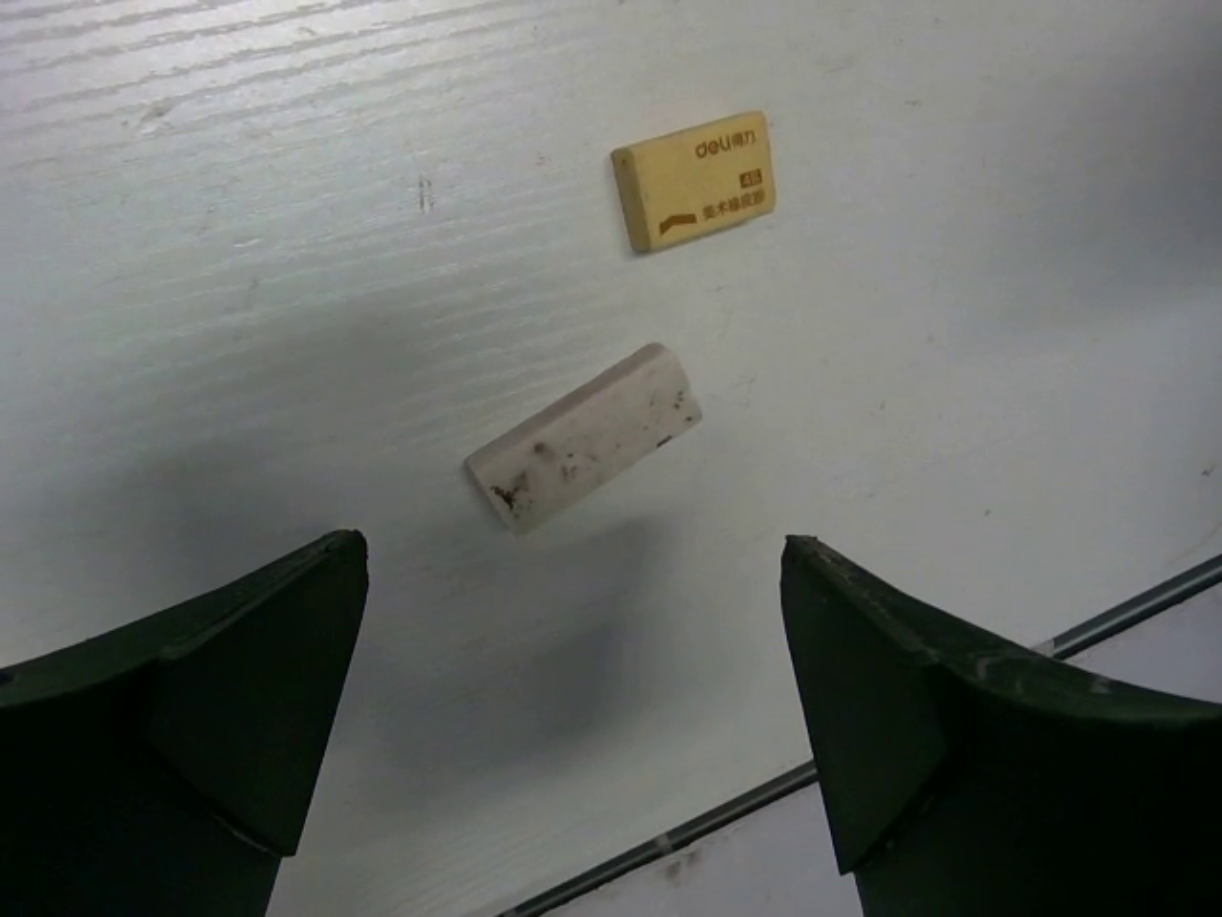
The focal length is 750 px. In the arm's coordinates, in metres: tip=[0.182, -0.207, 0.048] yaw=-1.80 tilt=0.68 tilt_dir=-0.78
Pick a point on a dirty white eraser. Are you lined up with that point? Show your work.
Dirty white eraser: at (638, 405)
Spot straight below the gripper: (528, 505)
Error right in the picture: about 0.027 m
Error up in the picture: about 0.021 m
Picture right, in the arm's axes = (cos(yaw), sin(yaw)) = (cos(-1.80), sin(-1.80)) = (-0.227, -0.974)
Picture up, in the arm's axes = (-sin(yaw), cos(yaw)) = (0.974, -0.227)
Move = error right * picture right + error up * picture up = 0.027 * (-0.227, -0.974) + 0.021 * (0.974, -0.227) = (0.014, -0.031) m
Target = tip + move = (0.182, -0.207) + (0.014, -0.031) = (0.196, -0.238) m
Length of the move = sqrt(0.014^2 + (-0.031)^2) = 0.034 m
Lined up (within 0.02 m)? 0.034 >= 0.02, so no
